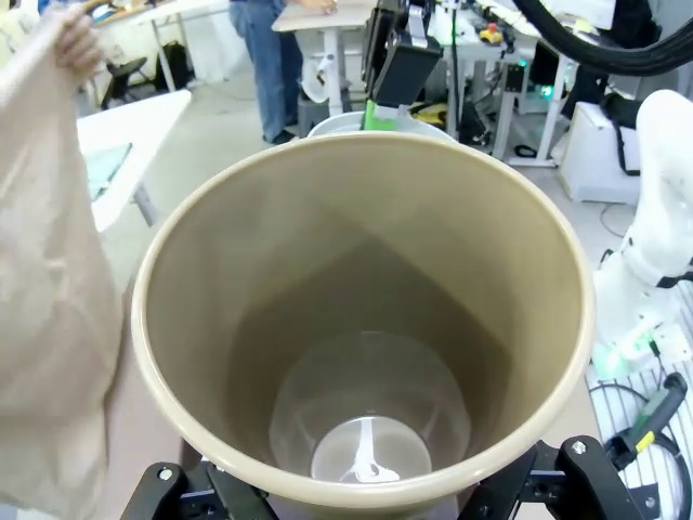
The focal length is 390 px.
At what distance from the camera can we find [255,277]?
120mm

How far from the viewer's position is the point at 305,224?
120mm

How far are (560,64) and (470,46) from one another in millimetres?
575

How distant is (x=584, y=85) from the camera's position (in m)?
1.758

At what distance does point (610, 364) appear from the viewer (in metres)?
0.535

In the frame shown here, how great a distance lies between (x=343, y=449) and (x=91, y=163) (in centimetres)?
94.2

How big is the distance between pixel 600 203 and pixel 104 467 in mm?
2404

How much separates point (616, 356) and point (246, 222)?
2.165ft

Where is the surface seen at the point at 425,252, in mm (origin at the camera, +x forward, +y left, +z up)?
(124, -25, 4)

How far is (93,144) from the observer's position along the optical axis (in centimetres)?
85.9

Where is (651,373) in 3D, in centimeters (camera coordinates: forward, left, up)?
(50.9, -51.8, -18.0)

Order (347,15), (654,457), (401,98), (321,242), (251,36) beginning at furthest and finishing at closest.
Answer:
(251,36) > (347,15) > (654,457) > (401,98) > (321,242)

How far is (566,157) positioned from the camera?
1893 millimetres

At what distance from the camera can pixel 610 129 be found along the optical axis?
1.542 metres

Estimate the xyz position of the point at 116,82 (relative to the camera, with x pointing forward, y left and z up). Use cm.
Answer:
(271.5, 197.6, 157.9)

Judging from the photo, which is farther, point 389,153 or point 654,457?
point 654,457

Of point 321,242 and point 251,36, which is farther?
point 251,36

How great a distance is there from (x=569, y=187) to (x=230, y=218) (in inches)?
89.59

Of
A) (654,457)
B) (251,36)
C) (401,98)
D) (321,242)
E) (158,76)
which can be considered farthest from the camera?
(158,76)

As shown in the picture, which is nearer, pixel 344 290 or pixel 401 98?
pixel 344 290

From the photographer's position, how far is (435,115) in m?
2.016

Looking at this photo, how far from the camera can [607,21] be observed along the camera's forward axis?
1257 millimetres

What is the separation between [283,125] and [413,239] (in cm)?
228.5
